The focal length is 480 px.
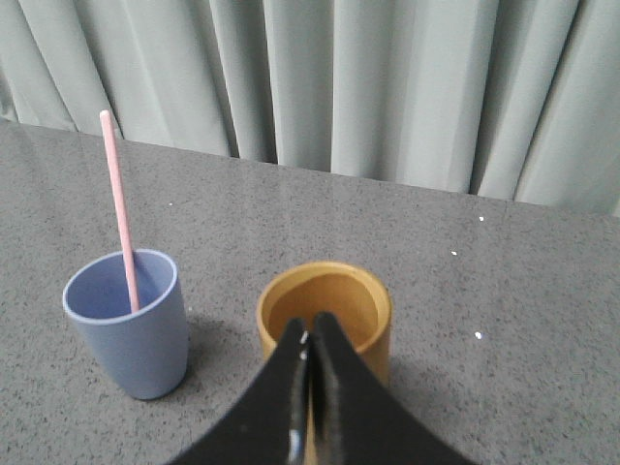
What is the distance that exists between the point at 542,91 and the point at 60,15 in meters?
0.64

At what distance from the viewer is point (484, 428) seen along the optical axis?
0.35 m

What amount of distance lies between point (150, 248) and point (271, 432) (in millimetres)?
513

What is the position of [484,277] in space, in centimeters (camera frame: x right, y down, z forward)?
(18.0, 5.7, 48.4)

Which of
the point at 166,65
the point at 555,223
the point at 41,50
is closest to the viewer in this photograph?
the point at 555,223

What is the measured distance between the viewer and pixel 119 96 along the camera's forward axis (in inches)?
29.74

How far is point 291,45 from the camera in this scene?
0.61 m

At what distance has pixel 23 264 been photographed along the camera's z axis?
53.5cm

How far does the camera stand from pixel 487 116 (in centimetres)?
59.2

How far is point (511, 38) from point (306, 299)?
0.39 meters

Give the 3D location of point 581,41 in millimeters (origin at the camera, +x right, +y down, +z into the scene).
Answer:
(270, -177, 473)

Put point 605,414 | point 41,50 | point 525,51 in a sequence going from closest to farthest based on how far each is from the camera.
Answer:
point 605,414 → point 525,51 → point 41,50

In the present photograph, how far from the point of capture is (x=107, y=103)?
76.6 centimetres

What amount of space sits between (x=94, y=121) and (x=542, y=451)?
2.480 feet

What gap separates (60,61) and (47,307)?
1.387 feet

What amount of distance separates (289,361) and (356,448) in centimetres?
2.9

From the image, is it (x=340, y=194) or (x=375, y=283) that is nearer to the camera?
(x=375, y=283)

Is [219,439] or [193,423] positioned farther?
[193,423]

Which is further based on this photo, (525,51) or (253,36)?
(253,36)

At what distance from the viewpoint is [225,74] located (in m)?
0.66

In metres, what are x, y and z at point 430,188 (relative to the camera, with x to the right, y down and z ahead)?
(0.162, -0.043, 0.627)

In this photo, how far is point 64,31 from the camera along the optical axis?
0.69 m

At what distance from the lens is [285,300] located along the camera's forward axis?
1.014ft
